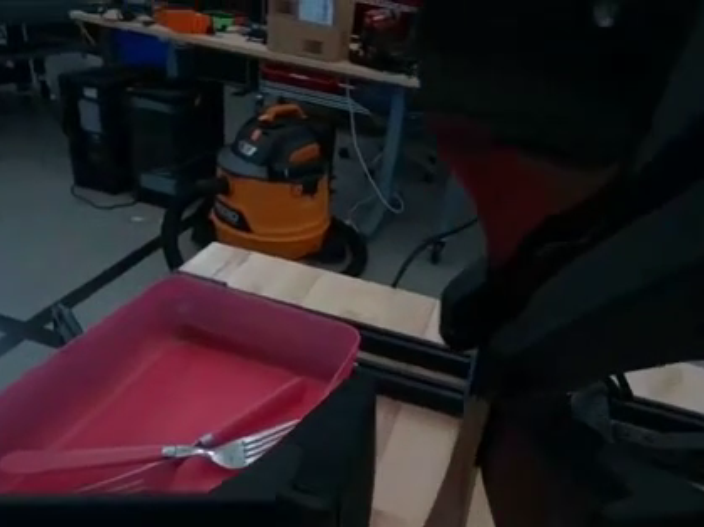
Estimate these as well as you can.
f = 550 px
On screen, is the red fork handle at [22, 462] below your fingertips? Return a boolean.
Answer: True
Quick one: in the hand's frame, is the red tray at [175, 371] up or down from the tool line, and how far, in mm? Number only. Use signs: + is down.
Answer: 156
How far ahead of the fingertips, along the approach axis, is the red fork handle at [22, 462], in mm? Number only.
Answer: 204
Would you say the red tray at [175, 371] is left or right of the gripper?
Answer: left
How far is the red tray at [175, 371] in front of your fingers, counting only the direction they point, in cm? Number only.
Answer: 32.2
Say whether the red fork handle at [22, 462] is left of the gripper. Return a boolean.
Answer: True
